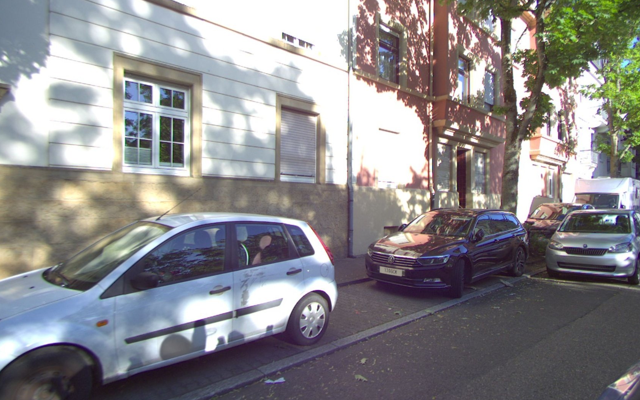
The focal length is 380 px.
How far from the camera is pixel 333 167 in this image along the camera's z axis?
998 centimetres

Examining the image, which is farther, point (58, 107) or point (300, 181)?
point (300, 181)

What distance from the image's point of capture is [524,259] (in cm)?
863

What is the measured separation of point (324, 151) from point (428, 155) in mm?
4992

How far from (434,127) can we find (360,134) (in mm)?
4027

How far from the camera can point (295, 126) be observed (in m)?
9.28

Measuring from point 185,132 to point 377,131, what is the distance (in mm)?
5734

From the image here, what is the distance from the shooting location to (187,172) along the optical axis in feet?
24.4

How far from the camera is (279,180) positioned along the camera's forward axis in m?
8.63

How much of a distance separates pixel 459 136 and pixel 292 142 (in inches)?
318

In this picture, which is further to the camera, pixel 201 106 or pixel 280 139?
pixel 280 139

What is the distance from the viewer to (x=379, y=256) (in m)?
7.04

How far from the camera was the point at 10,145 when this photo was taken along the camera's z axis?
17.9 feet

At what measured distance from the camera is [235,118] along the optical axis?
794cm

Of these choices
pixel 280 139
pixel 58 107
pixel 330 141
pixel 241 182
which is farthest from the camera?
pixel 330 141

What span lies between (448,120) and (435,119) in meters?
0.41

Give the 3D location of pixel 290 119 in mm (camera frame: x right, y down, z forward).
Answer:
(-709, -1883, 9198)

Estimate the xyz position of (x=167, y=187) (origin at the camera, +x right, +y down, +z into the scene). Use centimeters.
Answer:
(-278, -22, 689)

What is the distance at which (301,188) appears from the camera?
9.11m

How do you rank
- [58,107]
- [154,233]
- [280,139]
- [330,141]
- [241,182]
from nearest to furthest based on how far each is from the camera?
[154,233], [58,107], [241,182], [280,139], [330,141]

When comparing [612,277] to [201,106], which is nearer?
[201,106]

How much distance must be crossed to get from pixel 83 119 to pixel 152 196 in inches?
62.8

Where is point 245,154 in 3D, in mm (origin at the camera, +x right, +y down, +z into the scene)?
(-1604, -936, 8124)
